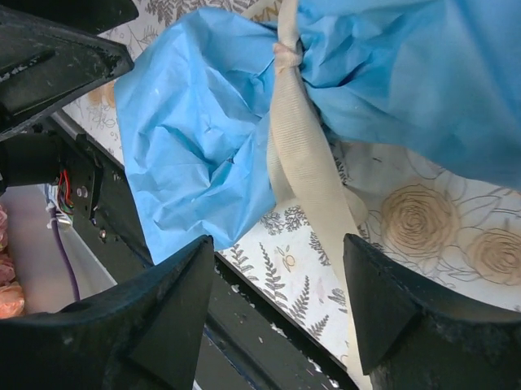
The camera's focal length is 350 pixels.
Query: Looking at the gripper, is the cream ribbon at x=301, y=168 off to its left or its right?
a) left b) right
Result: b
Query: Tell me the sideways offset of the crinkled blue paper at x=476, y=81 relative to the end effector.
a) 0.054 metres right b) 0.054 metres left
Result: a
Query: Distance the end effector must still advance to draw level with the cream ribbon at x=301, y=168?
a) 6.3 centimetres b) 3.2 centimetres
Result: b
